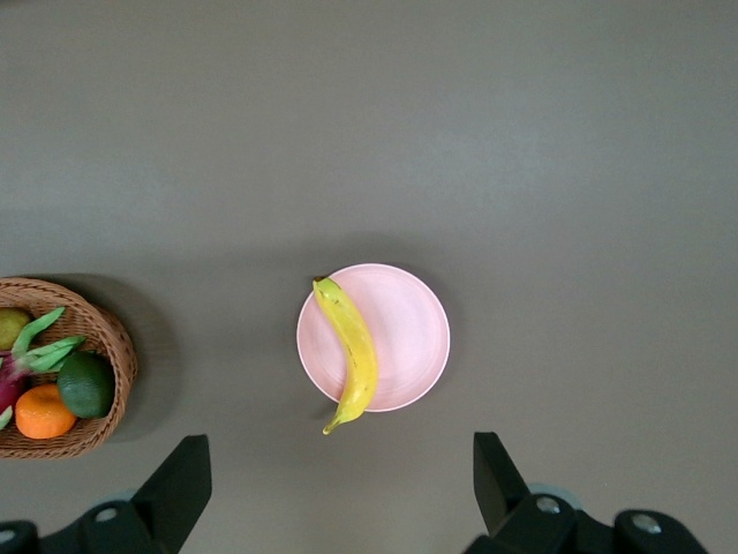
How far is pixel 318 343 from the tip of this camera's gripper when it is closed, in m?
0.435

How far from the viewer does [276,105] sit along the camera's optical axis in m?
0.555

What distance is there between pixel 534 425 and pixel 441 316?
20.2 centimetres

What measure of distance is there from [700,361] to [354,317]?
17.51 inches

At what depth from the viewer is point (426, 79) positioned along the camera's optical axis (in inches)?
21.03

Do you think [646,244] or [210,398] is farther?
[210,398]

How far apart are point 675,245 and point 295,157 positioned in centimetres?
48.2

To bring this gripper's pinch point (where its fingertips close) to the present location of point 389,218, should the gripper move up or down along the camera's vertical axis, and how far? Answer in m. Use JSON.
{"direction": "up", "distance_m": 0.136}

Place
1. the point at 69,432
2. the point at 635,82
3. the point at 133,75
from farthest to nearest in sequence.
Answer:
1. the point at 69,432
2. the point at 133,75
3. the point at 635,82

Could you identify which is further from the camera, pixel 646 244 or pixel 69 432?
pixel 69 432

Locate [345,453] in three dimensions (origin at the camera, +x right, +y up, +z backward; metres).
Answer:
(-0.037, -0.246, -0.630)

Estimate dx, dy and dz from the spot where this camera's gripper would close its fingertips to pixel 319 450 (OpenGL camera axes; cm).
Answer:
(-6.3, -18.4, -46.8)

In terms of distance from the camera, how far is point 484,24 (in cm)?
51.8

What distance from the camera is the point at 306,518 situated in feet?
2.142

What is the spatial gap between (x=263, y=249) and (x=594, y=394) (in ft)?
1.558

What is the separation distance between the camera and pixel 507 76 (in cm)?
52.6

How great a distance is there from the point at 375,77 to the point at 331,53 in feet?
0.199

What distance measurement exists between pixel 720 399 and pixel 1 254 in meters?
0.988

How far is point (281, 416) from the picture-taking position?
2.061 ft

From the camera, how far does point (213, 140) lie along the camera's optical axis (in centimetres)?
56.9

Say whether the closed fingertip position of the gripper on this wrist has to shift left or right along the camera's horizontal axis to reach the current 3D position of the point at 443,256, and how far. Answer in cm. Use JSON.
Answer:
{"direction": "right", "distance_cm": 10.2}

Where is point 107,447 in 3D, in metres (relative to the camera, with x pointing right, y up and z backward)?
(-0.394, -0.251, -0.660)

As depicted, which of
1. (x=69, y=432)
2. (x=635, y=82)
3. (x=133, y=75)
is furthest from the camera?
(x=69, y=432)

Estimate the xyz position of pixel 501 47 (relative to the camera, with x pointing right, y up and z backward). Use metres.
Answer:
(0.152, 0.271, -0.521)

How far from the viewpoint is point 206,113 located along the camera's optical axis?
56.4 cm

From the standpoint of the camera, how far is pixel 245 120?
561 millimetres

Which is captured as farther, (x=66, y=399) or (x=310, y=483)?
(x=310, y=483)
